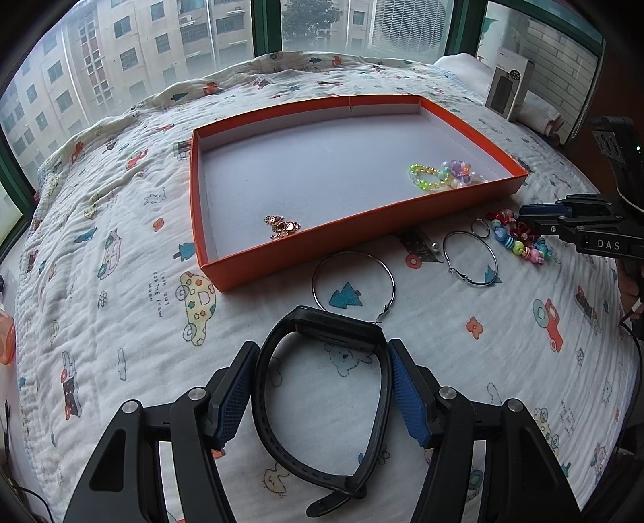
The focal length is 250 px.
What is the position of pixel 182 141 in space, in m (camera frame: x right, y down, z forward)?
(-0.173, -0.171, 0.234)

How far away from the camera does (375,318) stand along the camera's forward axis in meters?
0.135

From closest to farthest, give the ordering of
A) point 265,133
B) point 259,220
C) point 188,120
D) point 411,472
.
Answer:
1. point 411,472
2. point 259,220
3. point 265,133
4. point 188,120

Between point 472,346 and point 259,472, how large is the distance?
0.450 feet

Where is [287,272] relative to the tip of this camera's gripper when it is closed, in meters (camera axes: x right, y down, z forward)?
(-0.021, -0.039, 0.018)

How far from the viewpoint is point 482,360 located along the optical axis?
4.74 inches

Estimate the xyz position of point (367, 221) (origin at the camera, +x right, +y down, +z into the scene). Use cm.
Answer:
(2.6, -3.3, 13.9)

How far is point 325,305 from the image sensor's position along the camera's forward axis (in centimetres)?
13.9

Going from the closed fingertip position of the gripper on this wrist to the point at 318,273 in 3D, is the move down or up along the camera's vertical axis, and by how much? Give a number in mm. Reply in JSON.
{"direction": "up", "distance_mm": 38}

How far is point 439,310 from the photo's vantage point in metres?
0.137

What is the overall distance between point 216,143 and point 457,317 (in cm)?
27.4

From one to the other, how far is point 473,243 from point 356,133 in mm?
169

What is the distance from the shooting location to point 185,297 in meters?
0.140

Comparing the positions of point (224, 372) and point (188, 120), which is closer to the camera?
point (224, 372)

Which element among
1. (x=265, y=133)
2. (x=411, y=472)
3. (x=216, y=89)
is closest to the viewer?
(x=411, y=472)

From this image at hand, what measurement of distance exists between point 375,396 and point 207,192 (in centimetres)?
19.8

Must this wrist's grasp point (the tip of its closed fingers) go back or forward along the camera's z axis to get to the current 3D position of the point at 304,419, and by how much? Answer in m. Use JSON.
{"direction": "back", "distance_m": 0.023}

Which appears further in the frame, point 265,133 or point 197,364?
point 265,133

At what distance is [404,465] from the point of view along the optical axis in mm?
94

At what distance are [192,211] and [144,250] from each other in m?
0.065

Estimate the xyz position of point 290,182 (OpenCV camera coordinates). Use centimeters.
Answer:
(-2.6, -7.9, 18.9)

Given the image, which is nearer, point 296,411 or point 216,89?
point 296,411

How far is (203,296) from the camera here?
5.52 inches

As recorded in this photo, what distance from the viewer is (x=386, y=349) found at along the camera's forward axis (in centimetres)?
11.2

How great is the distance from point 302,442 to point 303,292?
0.083 metres

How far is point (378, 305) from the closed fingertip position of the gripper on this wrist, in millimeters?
39

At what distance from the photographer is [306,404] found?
0.111 m
